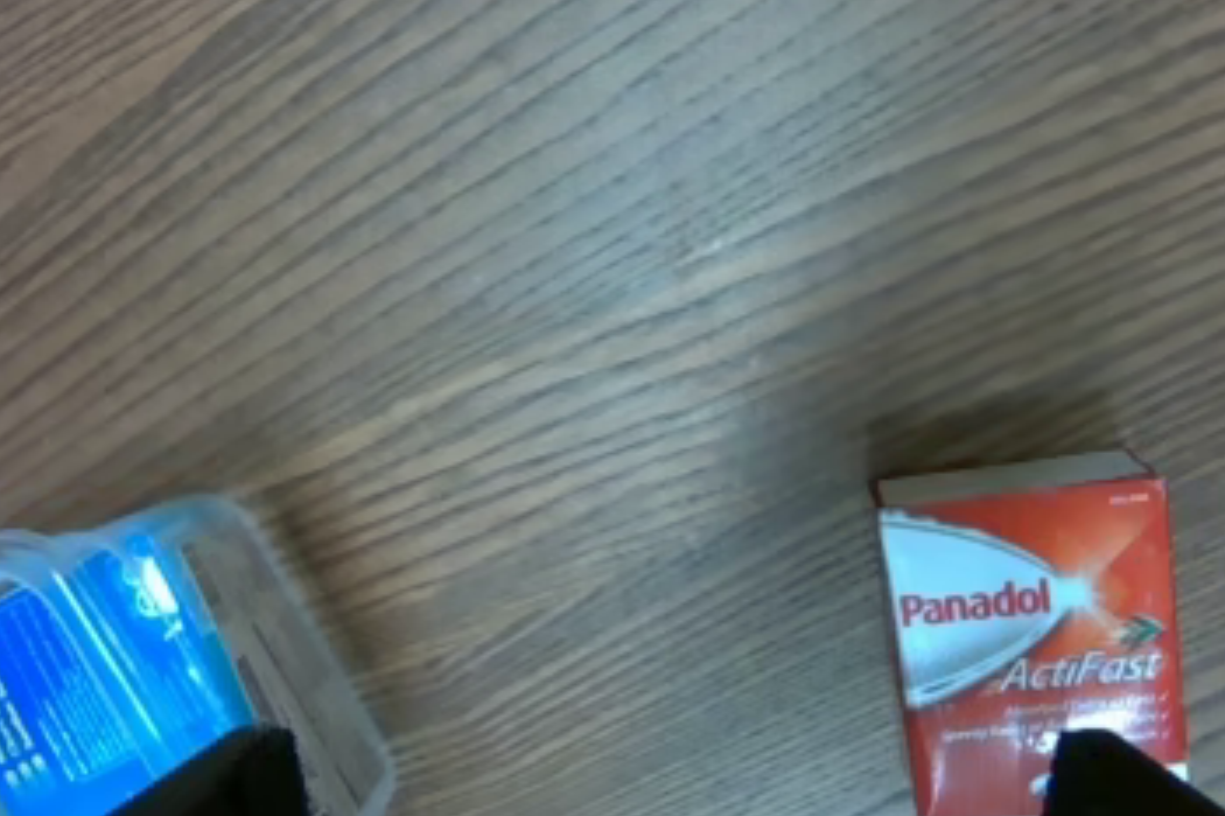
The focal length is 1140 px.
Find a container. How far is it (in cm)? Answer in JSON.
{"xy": [141, 621], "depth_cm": 26.9}
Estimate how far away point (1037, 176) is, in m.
0.302
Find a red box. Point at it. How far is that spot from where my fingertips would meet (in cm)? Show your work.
Where the fingertips would meet: pixel (652, 794), depth: about 9.5 cm
Red box: pixel (1027, 544), depth: about 28.6 cm
Forward = object depth - fingertip depth = 28.6 - 9.5 = 19.1 cm
Right of the fingertips: about 9.4 cm
Down from the fingertips: about 0.7 cm
Straight-line distance = sqrt(forward^2 + right^2 + down^2) = sqrt(19.1^2 + 9.4^2 + 0.7^2) = 21.3 cm
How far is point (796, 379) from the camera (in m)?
0.318
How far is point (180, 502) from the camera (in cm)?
32.8
